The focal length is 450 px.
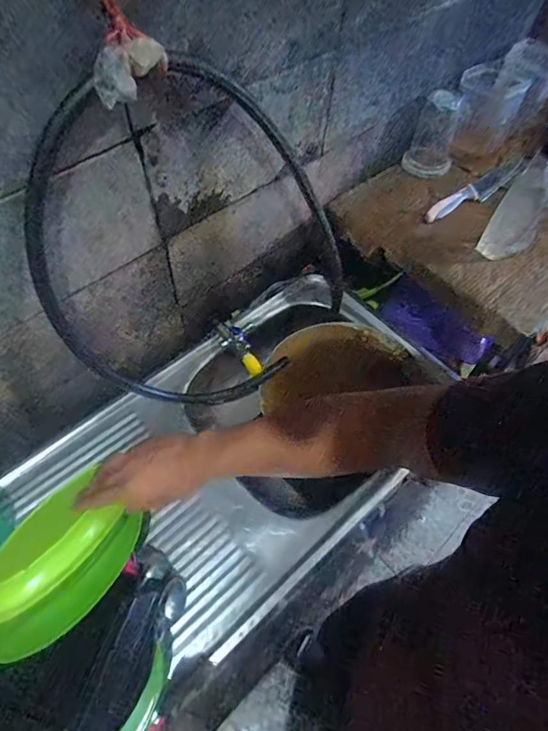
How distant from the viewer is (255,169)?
62.4 cm

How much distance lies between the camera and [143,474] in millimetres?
537

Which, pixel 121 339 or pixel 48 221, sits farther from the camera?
pixel 121 339

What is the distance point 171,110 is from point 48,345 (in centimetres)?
31.9

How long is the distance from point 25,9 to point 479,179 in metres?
0.785

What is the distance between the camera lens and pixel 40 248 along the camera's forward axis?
0.480m

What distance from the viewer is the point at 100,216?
50.8cm

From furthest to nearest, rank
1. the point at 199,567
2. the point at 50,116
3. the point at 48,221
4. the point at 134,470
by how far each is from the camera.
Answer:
the point at 199,567 → the point at 134,470 → the point at 48,221 → the point at 50,116

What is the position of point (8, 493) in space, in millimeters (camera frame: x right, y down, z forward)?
(-396, 191, 664)

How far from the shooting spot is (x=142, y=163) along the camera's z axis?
495mm

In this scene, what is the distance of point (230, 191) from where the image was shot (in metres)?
0.621

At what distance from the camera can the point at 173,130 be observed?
1.593 ft

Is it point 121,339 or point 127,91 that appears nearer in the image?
point 127,91

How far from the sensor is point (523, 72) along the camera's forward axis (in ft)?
2.694

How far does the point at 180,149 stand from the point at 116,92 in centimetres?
12.4

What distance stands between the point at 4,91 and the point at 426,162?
769 mm

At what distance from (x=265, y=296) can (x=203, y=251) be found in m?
0.207

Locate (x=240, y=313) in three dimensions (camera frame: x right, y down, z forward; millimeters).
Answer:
(-64, -98, 845)

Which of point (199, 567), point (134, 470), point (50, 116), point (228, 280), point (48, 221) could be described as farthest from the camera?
point (228, 280)

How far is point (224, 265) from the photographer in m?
0.737

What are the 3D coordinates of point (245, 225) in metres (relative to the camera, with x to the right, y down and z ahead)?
(-0.045, -0.222, 0.707)

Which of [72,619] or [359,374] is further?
[359,374]

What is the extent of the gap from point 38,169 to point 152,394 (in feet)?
1.109
